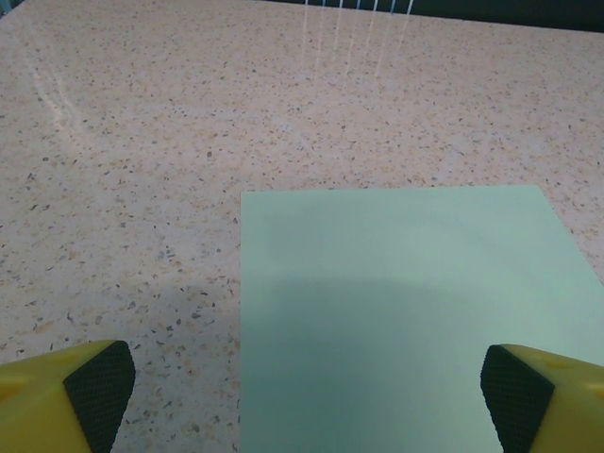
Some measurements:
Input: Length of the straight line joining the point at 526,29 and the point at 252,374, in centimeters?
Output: Approx. 45.3 cm.
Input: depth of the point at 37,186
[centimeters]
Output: Approx. 21.5 cm.
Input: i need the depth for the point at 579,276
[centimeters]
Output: Approx. 19.6 cm.
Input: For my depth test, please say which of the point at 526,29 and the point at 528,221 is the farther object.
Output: The point at 526,29.
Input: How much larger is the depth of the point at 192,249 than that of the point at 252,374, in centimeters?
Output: Approx. 3.8 cm.
